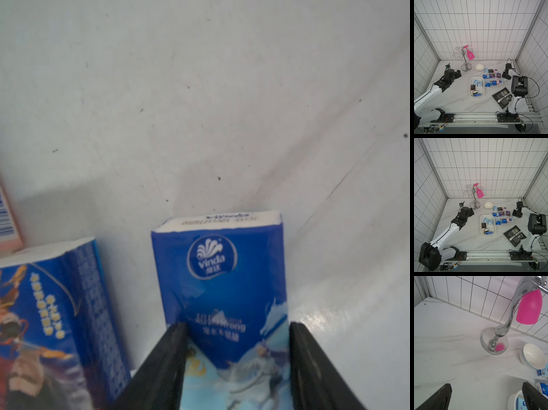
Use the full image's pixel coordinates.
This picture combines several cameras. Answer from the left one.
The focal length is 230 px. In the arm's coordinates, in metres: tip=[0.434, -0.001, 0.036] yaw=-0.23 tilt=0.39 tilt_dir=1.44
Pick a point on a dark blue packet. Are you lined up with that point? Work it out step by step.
Dark blue packet: pixel (220, 277)
Spot straight below the gripper: (239, 336)
Gap right in the picture ≈ -0.006 m
Gap up in the picture ≈ 0.028 m
Picture right, in the arm's axes = (cos(yaw), sin(yaw)) = (cos(-0.23), sin(-0.23)) = (0.974, -0.228)
Picture up, in the arm's axes = (-sin(yaw), cos(yaw)) = (0.228, 0.974)
Move = gap right * picture right + gap up * picture up = -0.006 * (0.974, -0.228) + 0.028 * (0.228, 0.974) = (0.001, 0.029) m
Goal = tip + move = (0.434, -0.001) + (0.001, 0.029) = (0.435, 0.028) m
Length of the move = sqrt(0.001^2 + 0.029^2) = 0.029 m
Lined up (within 0.02 m)? 0.029 >= 0.02, so no
